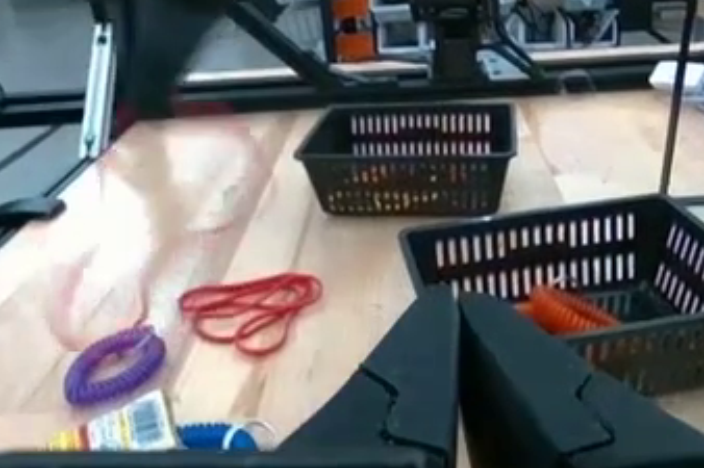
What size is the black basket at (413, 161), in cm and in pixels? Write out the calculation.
Real span ≈ 14.6 cm
Edges: (300, 160), (509, 160)
Span in pixels = 509 - 300 = 209 px
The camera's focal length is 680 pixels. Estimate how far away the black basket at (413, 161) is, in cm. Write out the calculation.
Distance = focal length * real span / span in pixels = 680 * 14.6 / 209 = 47.5 cm
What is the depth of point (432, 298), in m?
0.098
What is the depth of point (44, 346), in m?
0.383
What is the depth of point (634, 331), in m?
0.274
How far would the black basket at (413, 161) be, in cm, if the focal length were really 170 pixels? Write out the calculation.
Distance = focal length * real span / span in pixels = 170 * 14.6 / 209 = 11.9 cm
